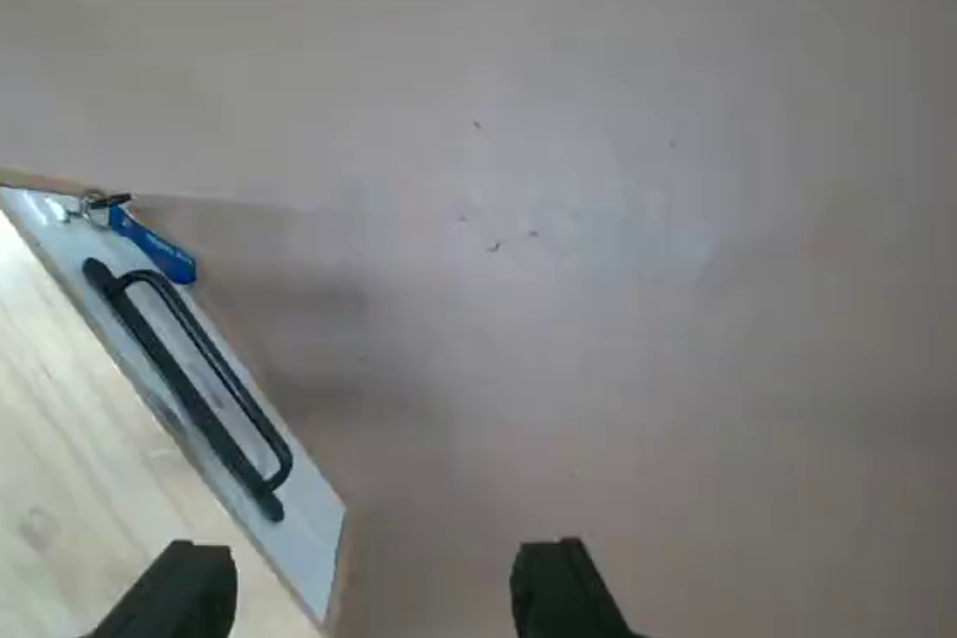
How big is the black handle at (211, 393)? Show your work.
Physical size ≈ 16.7 cm
Edge pixels: (124, 274), (278, 484)
Size in the image = √((278 − 124)² + (484 − 274)²) = 260 px
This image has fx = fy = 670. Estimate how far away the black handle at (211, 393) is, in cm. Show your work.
Depth = focal length × physical size / size in the image = 670 × 16.7 / 260 = 43.0 cm
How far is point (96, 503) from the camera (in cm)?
38.5
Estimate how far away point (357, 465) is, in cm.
60.0
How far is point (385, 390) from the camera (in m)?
0.59
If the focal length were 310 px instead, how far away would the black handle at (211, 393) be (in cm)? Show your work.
Depth = focal length × physical size / size in the image = 310 × 16.7 / 260 = 19.9 cm
